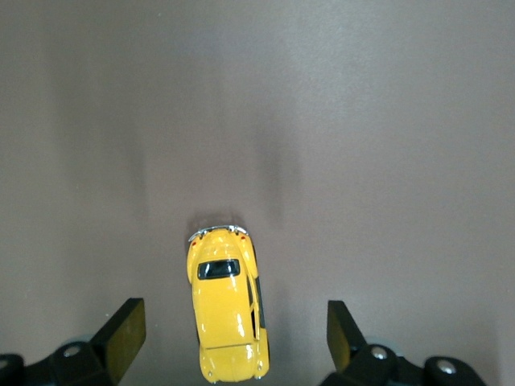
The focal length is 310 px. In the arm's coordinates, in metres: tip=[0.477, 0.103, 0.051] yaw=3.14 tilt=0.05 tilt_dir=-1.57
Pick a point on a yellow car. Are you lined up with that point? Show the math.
Yellow car: pixel (220, 264)
Going straight down, the gripper lands at: (241, 287)
Offset right in the picture ~ -0.012 m
Offset up in the picture ~ 0.014 m
Picture right, in the arm's axes = (cos(yaw), sin(yaw)) = (cos(3.14), sin(3.14)) = (-1.000, 0.002)
Picture up, in the arm's axes = (-sin(yaw), cos(yaw)) = (-0.002, -1.000)
Move = offset right * picture right + offset up * picture up = -0.012 * (-1.000, 0.002) + 0.014 * (-0.002, -1.000) = (0.012, -0.014) m
Target = tip + move = (0.477, 0.103) + (0.012, -0.014) = (0.489, 0.089) m
Distance to move = sqrt(0.012**2 + (-0.014)**2) = 0.018 m
Lined up (within 0.02 m)? 0.018 < 0.02, so yes
